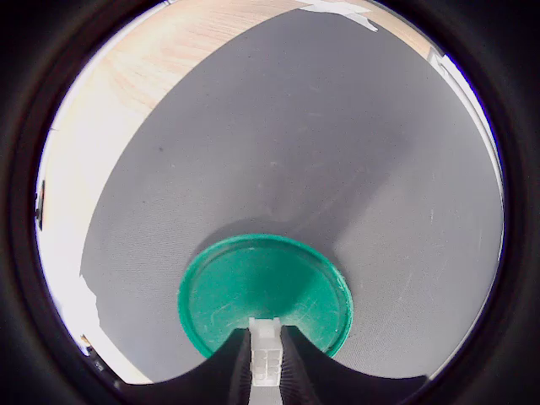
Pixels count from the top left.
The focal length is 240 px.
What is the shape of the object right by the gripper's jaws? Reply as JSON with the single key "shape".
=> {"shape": "round"}
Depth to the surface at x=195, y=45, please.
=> The camera is 11.7 cm from the surface at x=195, y=45.
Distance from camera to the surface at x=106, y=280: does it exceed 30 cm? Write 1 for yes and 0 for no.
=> 0
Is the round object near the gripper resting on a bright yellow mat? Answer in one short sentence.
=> No, the surface under it is grey.
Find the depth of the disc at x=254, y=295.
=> Depth: 10.5 cm.
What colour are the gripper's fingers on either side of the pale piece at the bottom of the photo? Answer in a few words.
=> Black or dark grey
